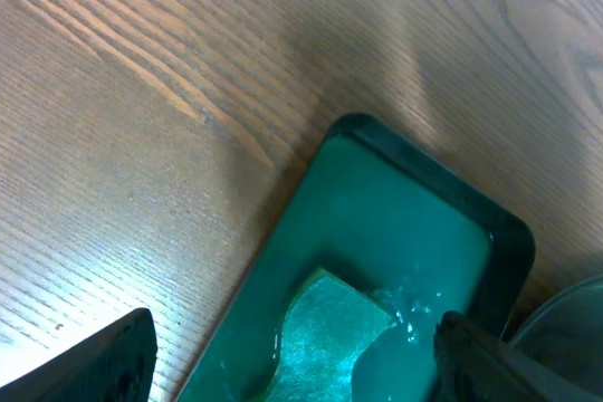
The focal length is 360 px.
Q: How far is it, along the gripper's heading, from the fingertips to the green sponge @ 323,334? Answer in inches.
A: About 4.2 inches
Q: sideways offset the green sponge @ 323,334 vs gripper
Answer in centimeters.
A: 1.8 centimeters right
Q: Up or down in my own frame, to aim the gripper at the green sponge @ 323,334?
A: Down
